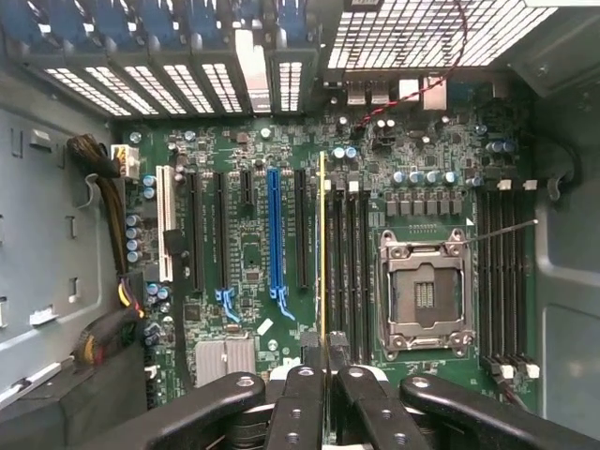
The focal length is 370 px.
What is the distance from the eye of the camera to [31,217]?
0.192m

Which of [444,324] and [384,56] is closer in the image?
[384,56]

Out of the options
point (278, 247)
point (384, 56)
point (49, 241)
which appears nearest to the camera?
point (49, 241)

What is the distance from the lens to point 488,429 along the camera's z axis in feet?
0.277

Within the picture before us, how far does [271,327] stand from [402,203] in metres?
0.141

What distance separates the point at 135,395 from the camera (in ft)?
0.818

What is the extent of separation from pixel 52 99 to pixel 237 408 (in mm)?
213

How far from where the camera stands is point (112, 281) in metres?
0.276

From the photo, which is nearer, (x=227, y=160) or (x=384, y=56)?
(x=384, y=56)

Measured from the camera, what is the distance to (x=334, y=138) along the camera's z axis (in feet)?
0.955

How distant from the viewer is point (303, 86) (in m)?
0.229

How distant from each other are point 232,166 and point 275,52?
120mm

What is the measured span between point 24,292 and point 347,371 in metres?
0.170

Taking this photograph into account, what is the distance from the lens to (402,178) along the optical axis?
292 mm

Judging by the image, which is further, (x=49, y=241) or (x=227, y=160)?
(x=227, y=160)

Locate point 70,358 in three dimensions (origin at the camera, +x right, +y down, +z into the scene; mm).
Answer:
(-135, 77, 217)

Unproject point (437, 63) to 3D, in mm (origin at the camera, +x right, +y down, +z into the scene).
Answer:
(94, -113, 249)

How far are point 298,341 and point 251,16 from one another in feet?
0.737

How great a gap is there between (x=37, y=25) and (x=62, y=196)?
0.092m

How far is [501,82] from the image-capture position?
271mm

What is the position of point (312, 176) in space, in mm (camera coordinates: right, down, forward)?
(11, -42, 291)

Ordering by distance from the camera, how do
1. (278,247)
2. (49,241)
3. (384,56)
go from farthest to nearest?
(278,247), (384,56), (49,241)

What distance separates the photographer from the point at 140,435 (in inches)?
3.02
